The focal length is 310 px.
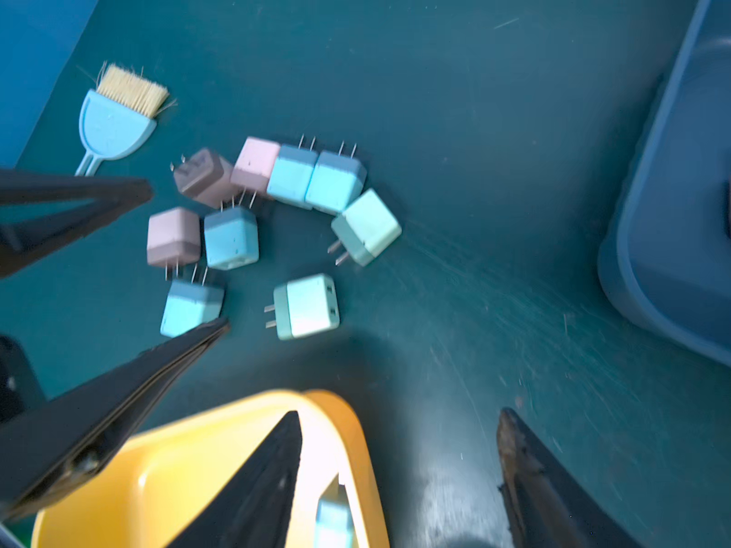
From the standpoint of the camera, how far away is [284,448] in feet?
0.29

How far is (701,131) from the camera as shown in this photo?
0.21 meters

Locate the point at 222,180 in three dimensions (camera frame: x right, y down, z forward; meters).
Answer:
(-0.133, -0.083, 0.299)

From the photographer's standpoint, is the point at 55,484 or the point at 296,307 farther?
the point at 296,307

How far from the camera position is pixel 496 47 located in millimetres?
270

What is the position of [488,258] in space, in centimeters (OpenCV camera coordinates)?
(10.1, -1.2, 24.2)

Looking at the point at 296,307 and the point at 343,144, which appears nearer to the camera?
the point at 296,307

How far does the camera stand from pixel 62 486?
0.12 metres

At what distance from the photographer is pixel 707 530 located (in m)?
0.18

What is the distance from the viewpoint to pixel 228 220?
290 mm

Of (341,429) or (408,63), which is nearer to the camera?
(341,429)

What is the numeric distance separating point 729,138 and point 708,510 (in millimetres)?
240

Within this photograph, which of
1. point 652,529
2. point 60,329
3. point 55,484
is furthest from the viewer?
point 60,329

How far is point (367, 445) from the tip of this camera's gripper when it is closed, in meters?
0.17

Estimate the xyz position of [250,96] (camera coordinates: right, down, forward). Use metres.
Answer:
(-0.125, -0.183, 0.345)

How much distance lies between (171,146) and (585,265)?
17.07 inches

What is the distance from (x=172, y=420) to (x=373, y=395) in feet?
0.63

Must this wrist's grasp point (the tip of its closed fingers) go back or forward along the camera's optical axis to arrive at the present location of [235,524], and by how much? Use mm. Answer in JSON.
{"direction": "back", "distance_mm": 31}

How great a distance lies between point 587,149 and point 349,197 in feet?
0.66

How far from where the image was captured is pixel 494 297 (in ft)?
0.78

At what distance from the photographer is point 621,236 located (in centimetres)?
16.4

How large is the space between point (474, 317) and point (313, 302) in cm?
12.9

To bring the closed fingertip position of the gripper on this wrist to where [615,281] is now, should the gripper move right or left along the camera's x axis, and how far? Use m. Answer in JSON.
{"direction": "right", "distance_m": 0.145}

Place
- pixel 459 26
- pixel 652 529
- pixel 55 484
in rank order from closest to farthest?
pixel 55 484 < pixel 652 529 < pixel 459 26

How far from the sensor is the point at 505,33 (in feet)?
0.89

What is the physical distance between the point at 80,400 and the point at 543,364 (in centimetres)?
25.0

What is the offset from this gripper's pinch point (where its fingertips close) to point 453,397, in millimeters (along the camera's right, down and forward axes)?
(59, 41, 138)
